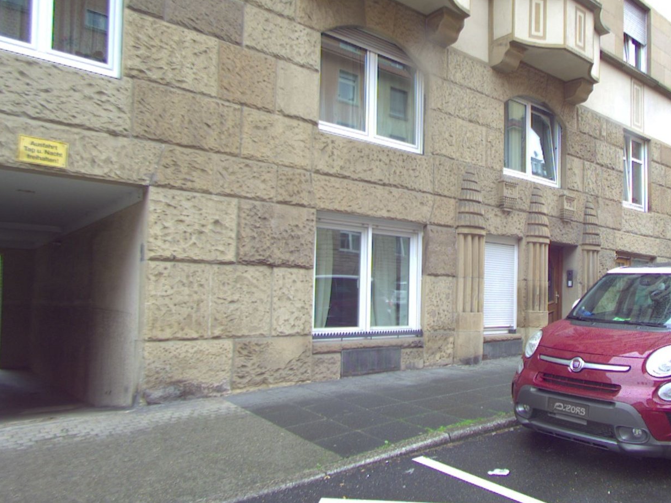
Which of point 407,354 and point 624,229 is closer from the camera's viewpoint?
point 407,354

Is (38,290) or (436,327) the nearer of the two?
(436,327)

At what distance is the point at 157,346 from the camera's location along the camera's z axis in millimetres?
6130

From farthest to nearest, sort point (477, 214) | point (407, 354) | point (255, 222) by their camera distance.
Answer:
point (477, 214), point (407, 354), point (255, 222)

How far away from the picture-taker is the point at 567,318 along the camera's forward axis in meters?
5.06

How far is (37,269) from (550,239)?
1102cm

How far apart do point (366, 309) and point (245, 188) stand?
96.6 inches

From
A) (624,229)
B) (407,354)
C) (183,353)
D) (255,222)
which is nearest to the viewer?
(183,353)

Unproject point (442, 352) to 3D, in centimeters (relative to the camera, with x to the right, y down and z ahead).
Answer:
(170, 154, 848)

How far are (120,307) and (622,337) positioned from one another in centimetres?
565

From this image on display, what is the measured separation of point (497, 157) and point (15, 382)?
9.74 m

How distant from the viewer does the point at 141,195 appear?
6479 mm

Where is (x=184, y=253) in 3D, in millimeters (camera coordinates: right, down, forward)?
(-1651, 26, 6342)

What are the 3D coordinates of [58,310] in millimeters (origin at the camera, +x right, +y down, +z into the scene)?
(-4932, 1033, 10539)

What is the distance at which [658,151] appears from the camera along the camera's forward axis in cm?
1284

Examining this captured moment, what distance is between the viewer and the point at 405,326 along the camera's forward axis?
8.28 meters

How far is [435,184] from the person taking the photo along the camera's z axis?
8.50m

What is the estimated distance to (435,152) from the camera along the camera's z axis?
28.1 feet

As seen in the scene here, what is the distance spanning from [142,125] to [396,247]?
171 inches

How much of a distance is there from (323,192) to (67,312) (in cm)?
518

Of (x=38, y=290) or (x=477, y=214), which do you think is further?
(x=38, y=290)

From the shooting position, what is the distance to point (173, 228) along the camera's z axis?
6296mm

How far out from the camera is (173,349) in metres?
6.21
